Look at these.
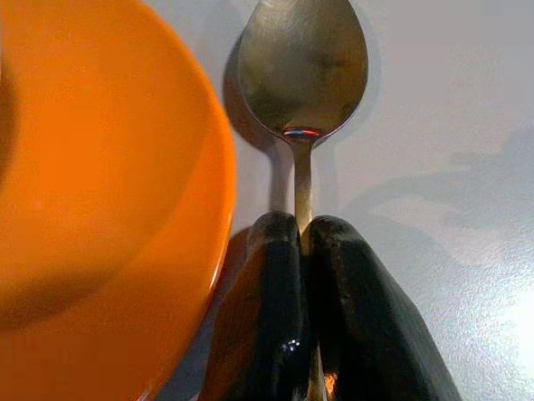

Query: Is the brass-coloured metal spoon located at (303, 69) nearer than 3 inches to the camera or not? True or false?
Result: False
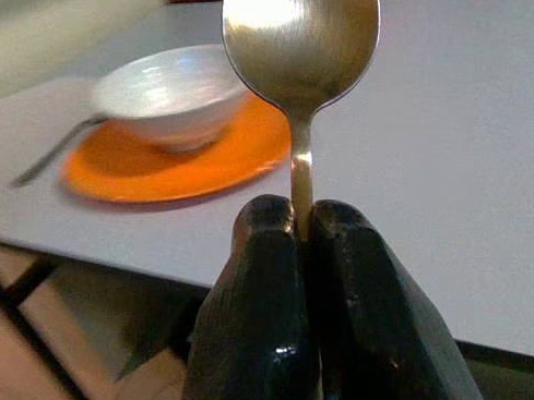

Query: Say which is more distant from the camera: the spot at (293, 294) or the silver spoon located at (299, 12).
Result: The silver spoon located at (299, 12)
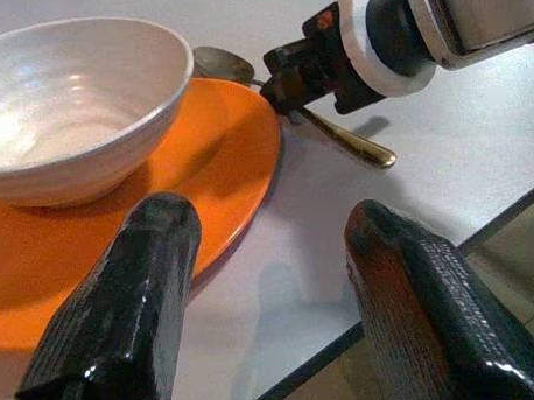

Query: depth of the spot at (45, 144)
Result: 10.2 inches
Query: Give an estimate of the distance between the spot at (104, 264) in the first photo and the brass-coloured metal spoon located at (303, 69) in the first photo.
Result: 3.4 inches
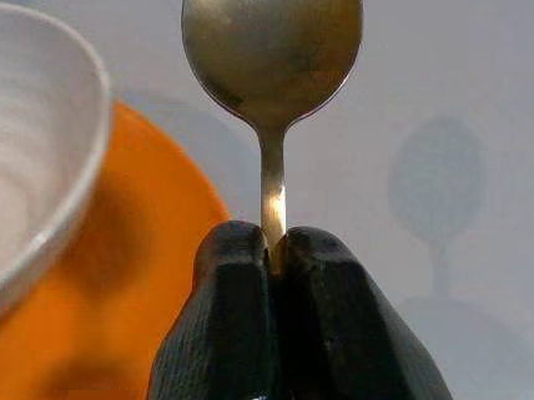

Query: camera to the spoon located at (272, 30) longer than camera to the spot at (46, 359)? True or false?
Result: False
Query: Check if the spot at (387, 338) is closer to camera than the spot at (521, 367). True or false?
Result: True
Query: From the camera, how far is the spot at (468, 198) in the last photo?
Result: 7.6 inches
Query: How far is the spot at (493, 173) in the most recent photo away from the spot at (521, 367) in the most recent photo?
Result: 3.0 inches
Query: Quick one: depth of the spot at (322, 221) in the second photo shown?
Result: 3.4 inches
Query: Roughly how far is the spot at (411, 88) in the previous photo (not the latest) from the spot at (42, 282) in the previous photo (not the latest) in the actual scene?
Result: 7.8 inches
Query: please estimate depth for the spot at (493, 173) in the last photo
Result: 7.9 inches
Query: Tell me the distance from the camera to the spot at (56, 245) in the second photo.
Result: 13.0 inches
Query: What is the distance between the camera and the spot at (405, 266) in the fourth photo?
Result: 6.9 inches
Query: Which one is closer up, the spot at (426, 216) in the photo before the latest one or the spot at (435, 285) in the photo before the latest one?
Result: The spot at (435, 285) in the photo before the latest one
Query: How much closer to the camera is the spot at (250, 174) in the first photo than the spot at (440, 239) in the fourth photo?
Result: 2.2 inches
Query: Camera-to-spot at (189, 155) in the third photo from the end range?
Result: 15.5 inches
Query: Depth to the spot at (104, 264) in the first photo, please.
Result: 4.4 inches
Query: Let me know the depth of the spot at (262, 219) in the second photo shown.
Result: 3.2 inches
